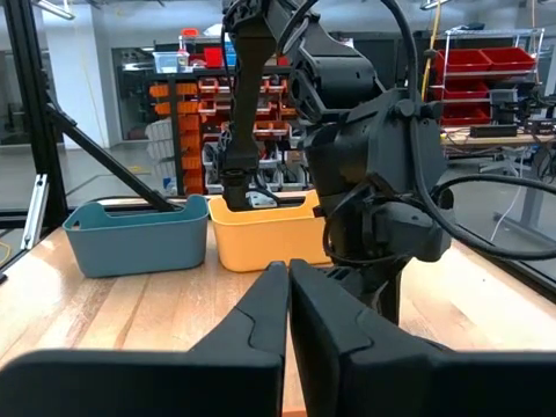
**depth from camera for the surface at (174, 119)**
2.66 m

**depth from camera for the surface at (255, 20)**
0.49 m

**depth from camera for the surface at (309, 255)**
0.56 m

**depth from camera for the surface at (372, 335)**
0.06 m

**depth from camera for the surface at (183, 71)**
2.58 m

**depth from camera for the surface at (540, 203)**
2.85 m

